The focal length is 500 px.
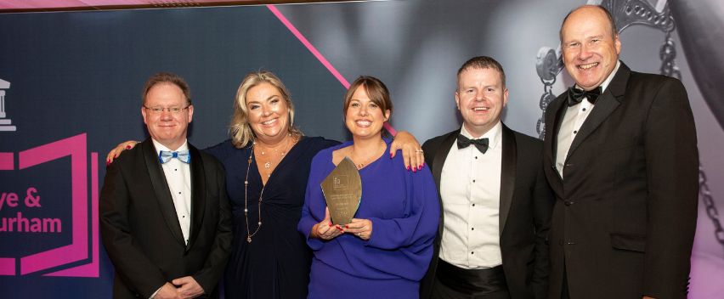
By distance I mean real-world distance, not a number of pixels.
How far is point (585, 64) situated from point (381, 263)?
4.30 ft

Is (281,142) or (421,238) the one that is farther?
(281,142)

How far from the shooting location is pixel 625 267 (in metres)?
2.12

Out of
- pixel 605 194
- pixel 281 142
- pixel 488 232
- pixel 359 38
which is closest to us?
pixel 605 194

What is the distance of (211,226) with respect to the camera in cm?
278

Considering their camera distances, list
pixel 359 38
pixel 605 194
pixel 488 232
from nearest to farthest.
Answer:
pixel 605 194
pixel 488 232
pixel 359 38

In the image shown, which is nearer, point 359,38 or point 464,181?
point 464,181

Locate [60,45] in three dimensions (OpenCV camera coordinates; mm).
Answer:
(-2467, -853, 4098)

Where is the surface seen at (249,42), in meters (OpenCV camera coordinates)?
(-0.87, -0.83, 3.85)

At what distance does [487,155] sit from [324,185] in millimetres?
886

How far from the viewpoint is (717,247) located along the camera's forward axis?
11.2ft

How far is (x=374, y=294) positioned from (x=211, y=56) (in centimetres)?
241

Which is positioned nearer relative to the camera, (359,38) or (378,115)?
(378,115)

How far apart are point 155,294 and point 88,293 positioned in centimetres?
200

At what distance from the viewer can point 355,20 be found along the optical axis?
374cm

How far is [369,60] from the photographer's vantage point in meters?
3.74

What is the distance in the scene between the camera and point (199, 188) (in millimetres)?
2744

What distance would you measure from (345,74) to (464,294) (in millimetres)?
1899

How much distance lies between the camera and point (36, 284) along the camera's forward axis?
4.18 m

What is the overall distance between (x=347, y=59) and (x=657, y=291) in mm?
2527

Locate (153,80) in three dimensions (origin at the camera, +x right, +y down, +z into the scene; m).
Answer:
(-1.17, -0.39, 2.80)

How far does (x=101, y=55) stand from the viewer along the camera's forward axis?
4.03m

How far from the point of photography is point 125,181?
2629 millimetres
